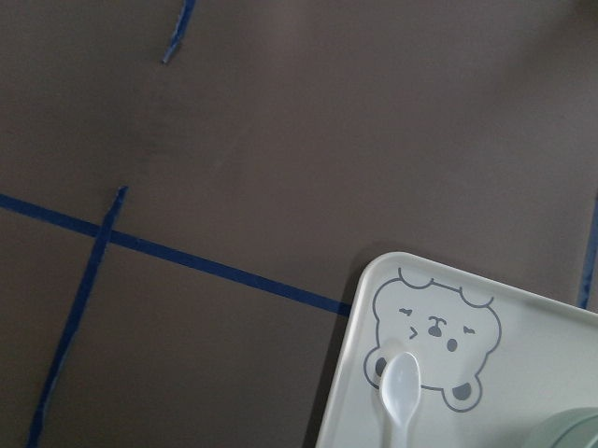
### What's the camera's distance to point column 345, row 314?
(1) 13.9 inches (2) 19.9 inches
(1)

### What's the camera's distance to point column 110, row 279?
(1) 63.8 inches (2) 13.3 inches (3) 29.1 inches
(2)

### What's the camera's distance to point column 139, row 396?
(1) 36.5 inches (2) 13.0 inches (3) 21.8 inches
(2)

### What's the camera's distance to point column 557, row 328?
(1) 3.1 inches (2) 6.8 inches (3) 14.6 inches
(3)

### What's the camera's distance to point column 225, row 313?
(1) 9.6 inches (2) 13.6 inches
(2)

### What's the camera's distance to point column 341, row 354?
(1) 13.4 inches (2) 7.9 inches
(1)

